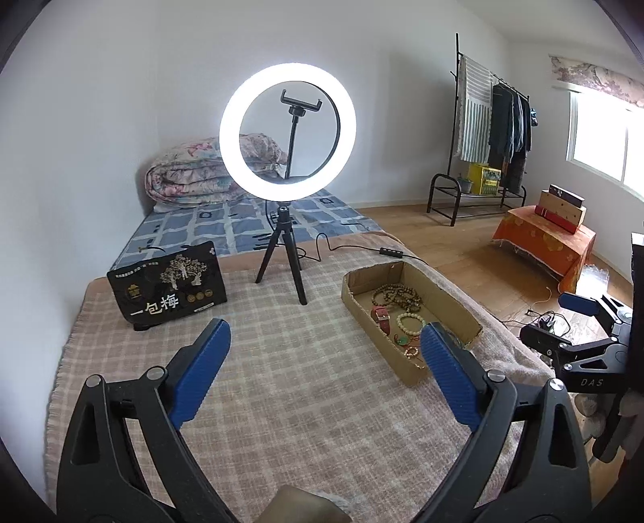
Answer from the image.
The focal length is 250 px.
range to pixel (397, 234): 165 cm
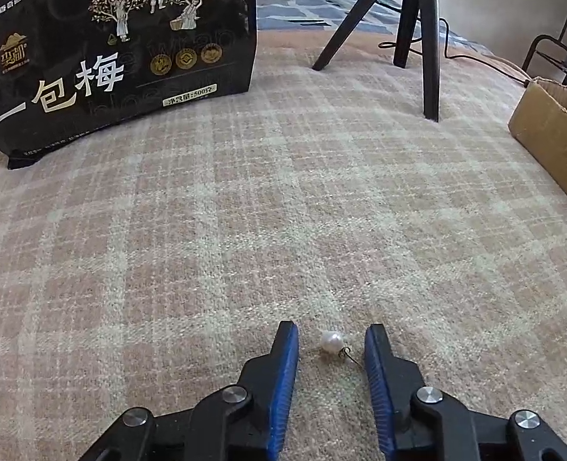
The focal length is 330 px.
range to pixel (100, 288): 13 cm
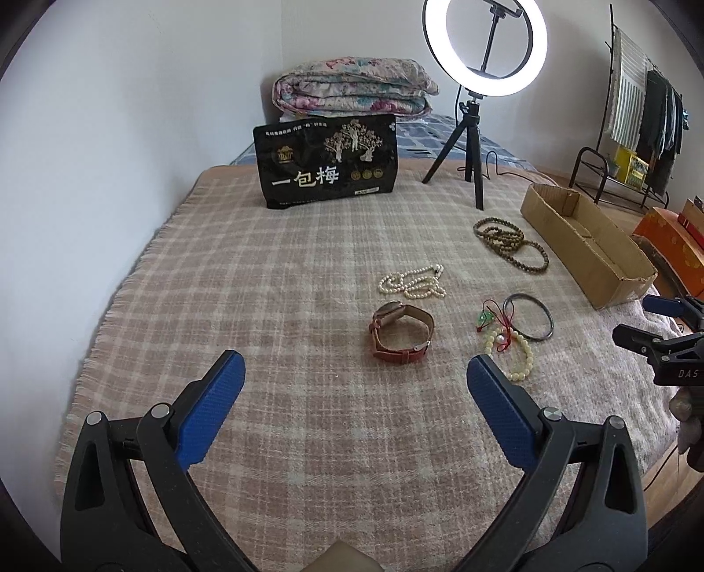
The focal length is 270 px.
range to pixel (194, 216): 42 cm
